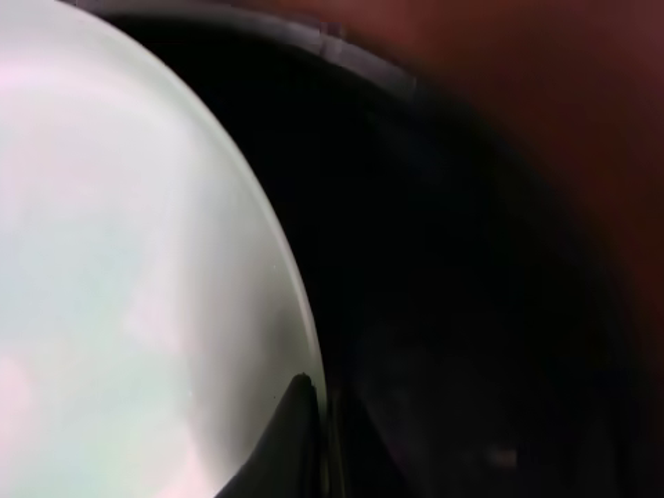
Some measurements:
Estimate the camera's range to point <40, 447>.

around 12.5 centimetres

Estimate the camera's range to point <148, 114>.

around 10.7 centimetres

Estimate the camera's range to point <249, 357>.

around 10.9 centimetres

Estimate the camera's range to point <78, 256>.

around 11.6 centimetres

